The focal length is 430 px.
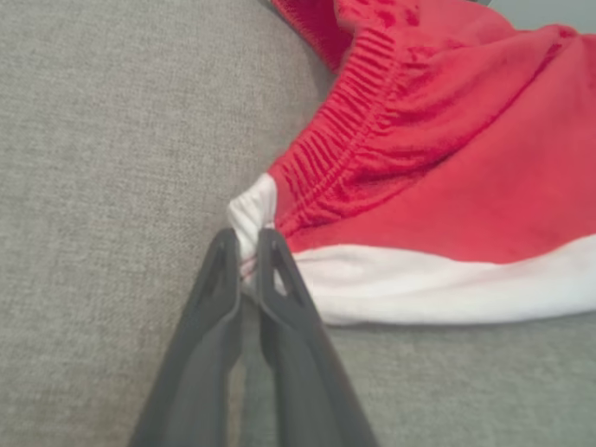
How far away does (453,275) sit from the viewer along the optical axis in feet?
0.41

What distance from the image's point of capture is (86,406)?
82 millimetres

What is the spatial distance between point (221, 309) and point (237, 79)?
101mm

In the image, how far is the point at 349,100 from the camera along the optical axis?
126 millimetres

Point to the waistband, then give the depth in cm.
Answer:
[349,114], 12.6 cm

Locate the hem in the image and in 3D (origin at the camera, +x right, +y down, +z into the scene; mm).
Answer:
(526,284), at (64, 17, 129)

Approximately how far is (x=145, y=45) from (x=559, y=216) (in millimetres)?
155

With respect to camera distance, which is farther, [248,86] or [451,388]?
[248,86]

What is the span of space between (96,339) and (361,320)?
0.06 m

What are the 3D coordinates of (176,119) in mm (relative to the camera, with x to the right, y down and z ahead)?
(-38, -32, 130)

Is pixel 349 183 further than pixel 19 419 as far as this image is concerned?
Yes

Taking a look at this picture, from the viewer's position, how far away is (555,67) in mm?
183

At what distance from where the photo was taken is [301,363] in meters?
0.07

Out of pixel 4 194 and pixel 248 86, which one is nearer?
pixel 4 194

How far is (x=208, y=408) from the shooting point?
6.3 centimetres

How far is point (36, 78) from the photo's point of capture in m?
0.12

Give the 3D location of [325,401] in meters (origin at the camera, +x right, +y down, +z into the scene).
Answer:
(0.004, 0.025, 0.065)

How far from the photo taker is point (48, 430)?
7.9 cm

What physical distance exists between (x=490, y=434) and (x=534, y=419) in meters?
0.01
